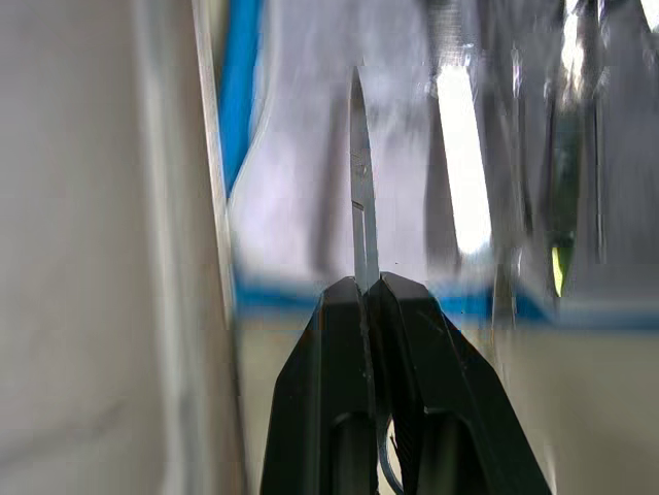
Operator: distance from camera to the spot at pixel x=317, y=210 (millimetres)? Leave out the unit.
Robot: 130
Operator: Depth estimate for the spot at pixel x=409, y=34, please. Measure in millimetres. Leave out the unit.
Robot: 139
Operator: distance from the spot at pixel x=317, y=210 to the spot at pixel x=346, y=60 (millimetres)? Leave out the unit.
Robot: 56
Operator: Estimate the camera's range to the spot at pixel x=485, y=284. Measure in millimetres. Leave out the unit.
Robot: 126
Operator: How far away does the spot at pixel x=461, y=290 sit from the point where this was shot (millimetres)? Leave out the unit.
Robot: 125
